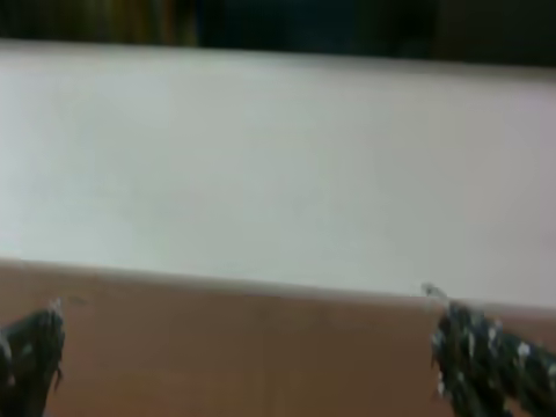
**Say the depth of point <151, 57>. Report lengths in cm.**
Its depth is about 56.3 centimetres.

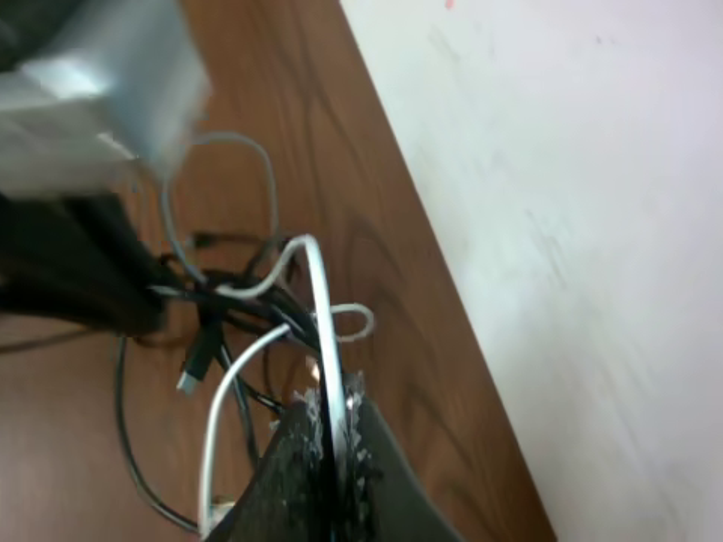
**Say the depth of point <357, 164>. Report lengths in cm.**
Its depth is about 61.8 centimetres.

